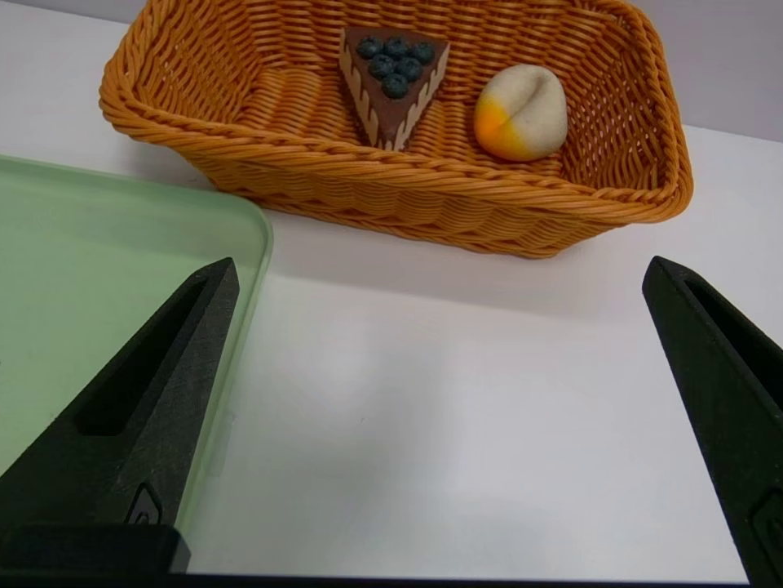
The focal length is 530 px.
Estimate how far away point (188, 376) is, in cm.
8.8
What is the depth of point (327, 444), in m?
0.26
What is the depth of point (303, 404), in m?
0.27
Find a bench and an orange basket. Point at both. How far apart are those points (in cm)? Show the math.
Bench: at (389, 408), depth: about 27.4 cm
Orange basket: at (438, 180), depth: about 24.6 cm
Difference in the image plane: about 11.4 cm
Depth difference = 27.4 - 24.6 = 2.8 cm
Total distance = sqrt(difference in the image plane^2 + depth difference^2) = sqrt(11.4^2 + 2.8^2) = 11.7 cm
